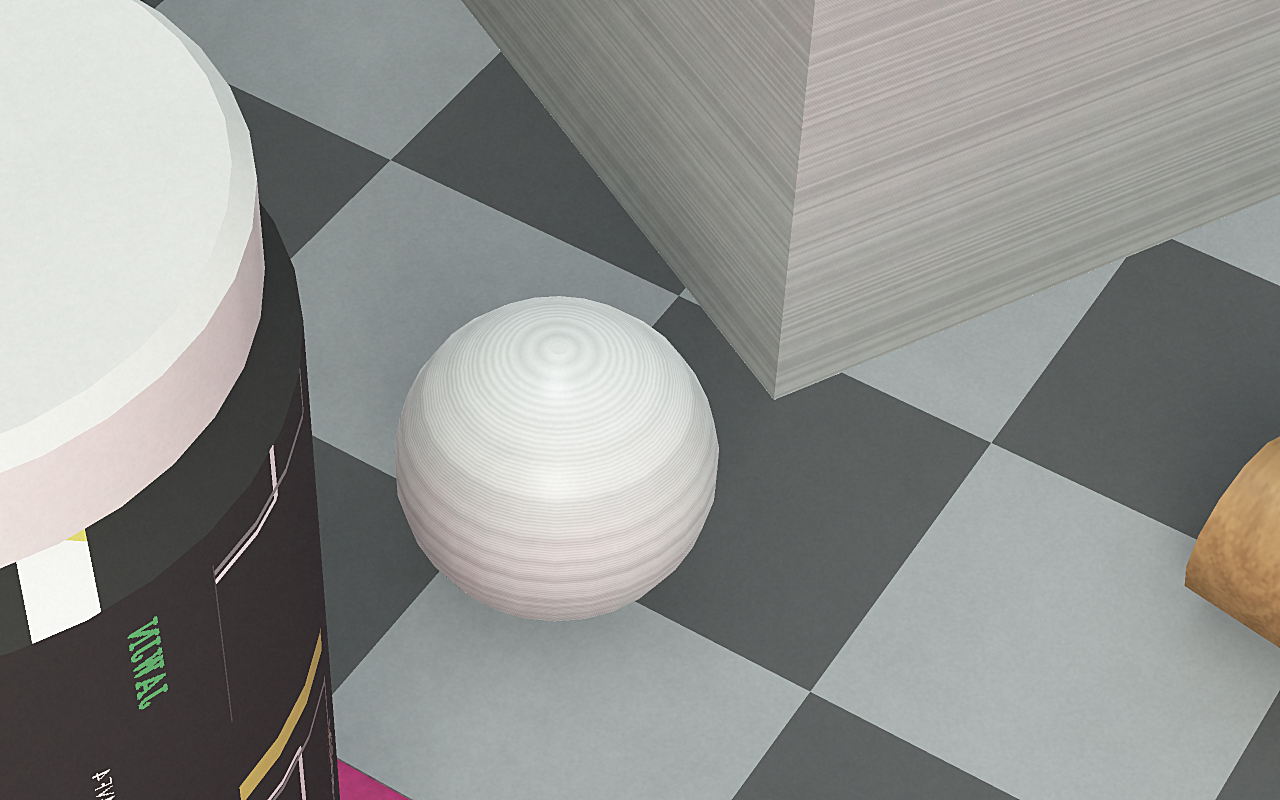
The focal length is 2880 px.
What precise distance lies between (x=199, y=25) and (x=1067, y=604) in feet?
0.571

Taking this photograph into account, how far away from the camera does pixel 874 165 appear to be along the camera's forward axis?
39.1cm

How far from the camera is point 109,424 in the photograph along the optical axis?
22.9 cm

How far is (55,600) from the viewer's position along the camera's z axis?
0.237 metres

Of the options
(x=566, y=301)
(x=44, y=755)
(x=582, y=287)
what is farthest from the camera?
(x=582, y=287)

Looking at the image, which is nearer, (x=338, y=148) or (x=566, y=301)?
(x=566, y=301)

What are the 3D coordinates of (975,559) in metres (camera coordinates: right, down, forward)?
(0.047, 0.022, 0.399)

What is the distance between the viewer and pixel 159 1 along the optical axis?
471mm

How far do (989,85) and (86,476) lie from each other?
192 millimetres

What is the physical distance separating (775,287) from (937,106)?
0.035 meters

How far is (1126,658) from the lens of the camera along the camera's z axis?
0.388 metres

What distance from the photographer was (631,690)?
1.253 ft

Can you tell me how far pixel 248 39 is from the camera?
466 mm

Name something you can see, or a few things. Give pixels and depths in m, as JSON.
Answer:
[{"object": "ball", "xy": [556, 458], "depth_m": 0.359}]

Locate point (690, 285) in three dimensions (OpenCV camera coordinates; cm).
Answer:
(0.8, -1.7, 43.0)

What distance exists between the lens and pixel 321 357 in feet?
1.378

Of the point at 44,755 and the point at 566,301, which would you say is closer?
the point at 44,755
